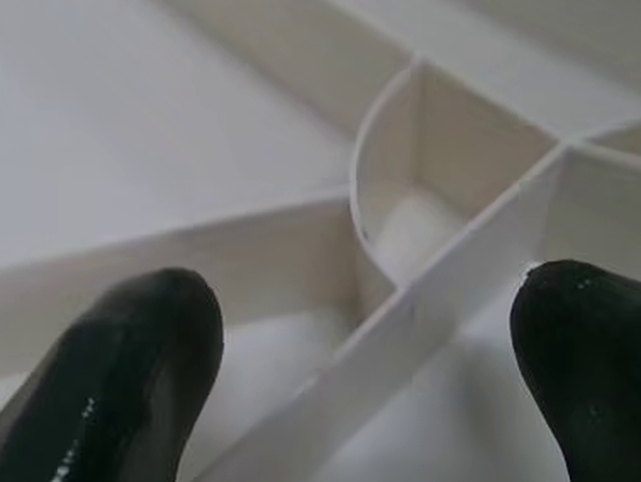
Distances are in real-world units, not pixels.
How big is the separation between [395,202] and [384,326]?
0.108 feet

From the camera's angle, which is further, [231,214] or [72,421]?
[231,214]

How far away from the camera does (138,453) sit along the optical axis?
0.063m

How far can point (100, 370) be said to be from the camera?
6.5 cm

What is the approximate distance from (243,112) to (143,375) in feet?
0.349

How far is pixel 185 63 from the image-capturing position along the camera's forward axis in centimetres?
17.8

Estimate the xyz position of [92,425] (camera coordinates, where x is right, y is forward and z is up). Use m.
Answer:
(-0.020, 0.060, -0.016)

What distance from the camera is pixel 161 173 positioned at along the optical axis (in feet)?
0.511

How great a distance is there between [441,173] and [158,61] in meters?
0.086

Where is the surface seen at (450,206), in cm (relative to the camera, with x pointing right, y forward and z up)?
(2.5, 13.5, 0.7)

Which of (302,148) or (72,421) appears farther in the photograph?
(302,148)

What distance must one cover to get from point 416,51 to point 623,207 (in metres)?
0.048

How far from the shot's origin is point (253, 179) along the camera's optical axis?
149 mm

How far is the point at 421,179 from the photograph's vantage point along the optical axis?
142 mm

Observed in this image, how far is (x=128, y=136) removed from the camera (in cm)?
16.6

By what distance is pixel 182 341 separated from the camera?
81mm

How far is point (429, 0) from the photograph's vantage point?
6.87 inches

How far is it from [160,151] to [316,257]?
55mm

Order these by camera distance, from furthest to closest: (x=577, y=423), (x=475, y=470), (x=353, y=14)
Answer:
(x=353, y=14), (x=475, y=470), (x=577, y=423)

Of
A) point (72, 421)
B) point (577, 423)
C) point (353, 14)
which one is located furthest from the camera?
point (353, 14)

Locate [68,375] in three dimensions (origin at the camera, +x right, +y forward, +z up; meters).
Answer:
(-0.024, 0.065, -0.013)

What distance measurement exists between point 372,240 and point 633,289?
0.178 feet
